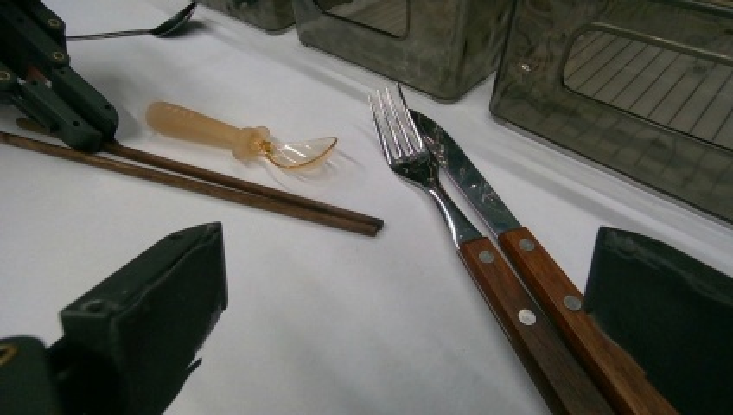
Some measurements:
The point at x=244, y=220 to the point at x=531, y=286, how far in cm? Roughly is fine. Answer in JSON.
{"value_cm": 13}

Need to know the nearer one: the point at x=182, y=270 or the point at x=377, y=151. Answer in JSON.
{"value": "point at x=182, y=270"}

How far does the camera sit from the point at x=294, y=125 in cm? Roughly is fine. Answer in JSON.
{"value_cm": 23}

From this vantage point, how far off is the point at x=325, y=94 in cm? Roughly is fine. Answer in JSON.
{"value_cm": 25}

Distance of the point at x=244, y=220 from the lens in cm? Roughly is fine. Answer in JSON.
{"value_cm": 18}

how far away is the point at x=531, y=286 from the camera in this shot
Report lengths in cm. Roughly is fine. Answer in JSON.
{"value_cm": 14}

